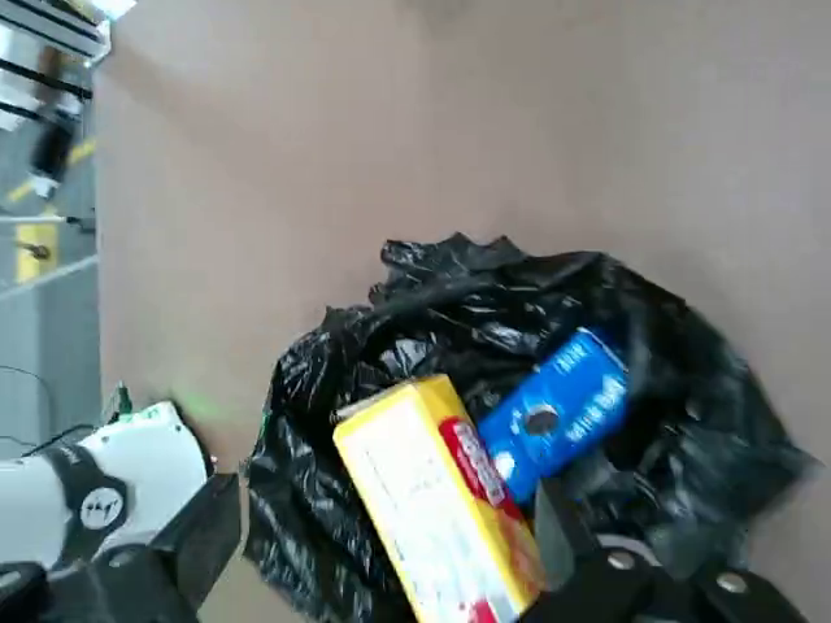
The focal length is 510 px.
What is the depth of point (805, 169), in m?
0.30
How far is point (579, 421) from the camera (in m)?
0.30
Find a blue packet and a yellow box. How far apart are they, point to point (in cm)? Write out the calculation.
Blue packet: pixel (558, 409), depth ~ 30.7 cm
Yellow box: pixel (434, 505), depth ~ 32.1 cm
Offset across the image ~ 9.9 cm
Depth offset = 32.1 - 30.7 = 1.4 cm
Straight-line distance = sqrt(offset across the image**2 + depth offset**2) = sqrt(9.9**2 + 1.4**2) = 10.0 cm
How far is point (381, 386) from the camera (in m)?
0.44
